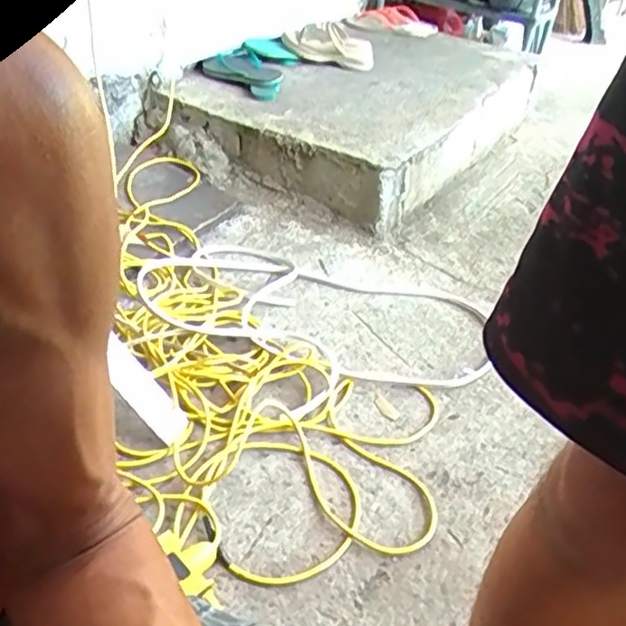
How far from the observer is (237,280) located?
1.263 m

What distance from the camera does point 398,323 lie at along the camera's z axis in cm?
122.2

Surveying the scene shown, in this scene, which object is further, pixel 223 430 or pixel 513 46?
pixel 513 46

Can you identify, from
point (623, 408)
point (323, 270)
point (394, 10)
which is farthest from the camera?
point (394, 10)

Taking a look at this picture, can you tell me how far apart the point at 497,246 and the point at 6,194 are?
1.366 m

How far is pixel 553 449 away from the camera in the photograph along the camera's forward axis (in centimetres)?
100.0

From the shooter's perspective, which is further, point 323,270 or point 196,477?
point 323,270

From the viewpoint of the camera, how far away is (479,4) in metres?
2.190

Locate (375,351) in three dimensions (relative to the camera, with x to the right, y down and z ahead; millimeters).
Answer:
(110, 67, 1145)

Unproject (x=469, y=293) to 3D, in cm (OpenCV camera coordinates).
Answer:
(31.3, -3.9, 131.7)

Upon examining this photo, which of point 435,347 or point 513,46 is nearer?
point 435,347

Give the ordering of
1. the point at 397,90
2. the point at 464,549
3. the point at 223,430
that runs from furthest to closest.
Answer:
the point at 397,90 > the point at 223,430 > the point at 464,549

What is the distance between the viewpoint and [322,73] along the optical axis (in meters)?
1.819

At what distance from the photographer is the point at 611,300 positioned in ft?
0.687

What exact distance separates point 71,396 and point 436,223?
131.1cm

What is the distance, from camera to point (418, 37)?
81.17 inches

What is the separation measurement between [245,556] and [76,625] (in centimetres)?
51.8

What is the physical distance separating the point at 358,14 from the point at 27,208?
2.188 m

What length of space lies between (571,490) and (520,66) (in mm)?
1981

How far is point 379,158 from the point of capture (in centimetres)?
134.5

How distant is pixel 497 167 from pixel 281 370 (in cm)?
112.2

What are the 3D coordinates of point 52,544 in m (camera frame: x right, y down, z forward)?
(-0.133, 0.118, 0.334)

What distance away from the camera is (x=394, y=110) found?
1.616 metres
